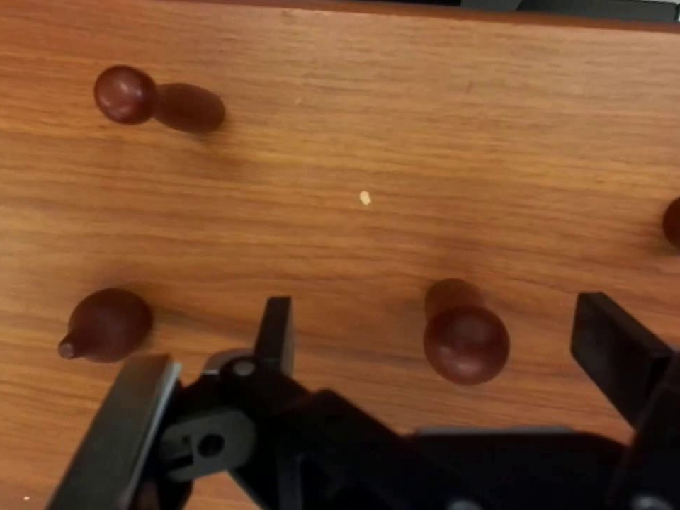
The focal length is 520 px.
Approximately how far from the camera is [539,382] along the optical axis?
22.5 cm

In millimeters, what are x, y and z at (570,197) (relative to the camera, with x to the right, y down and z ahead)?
(94, -23, 211)

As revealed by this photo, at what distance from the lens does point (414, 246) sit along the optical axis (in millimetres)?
222

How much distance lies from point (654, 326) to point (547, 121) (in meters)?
0.10

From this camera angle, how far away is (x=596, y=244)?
0.697ft

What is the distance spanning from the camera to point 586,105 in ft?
0.67

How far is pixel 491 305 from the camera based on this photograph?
221 millimetres

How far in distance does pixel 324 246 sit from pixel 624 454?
16.1 cm

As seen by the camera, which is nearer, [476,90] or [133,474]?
[133,474]

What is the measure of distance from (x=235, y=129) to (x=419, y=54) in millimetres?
83

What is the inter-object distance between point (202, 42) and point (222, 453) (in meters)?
0.17

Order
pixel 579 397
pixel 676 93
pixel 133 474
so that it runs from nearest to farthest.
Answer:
pixel 133 474 → pixel 676 93 → pixel 579 397

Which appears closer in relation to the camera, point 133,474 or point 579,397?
point 133,474

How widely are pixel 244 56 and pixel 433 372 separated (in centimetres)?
15.8

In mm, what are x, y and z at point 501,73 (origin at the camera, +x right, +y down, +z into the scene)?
(65, -73, 207)

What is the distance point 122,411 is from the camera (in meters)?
0.10

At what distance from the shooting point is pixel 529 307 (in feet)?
0.72

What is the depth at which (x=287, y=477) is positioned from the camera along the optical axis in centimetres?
9.7

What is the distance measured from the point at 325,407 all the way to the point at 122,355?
6.44 inches

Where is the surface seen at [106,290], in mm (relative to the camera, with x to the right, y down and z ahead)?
(-102, 15, 230)

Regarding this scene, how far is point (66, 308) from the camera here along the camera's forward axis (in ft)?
0.80

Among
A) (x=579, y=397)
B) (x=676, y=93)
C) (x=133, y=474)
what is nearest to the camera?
(x=133, y=474)
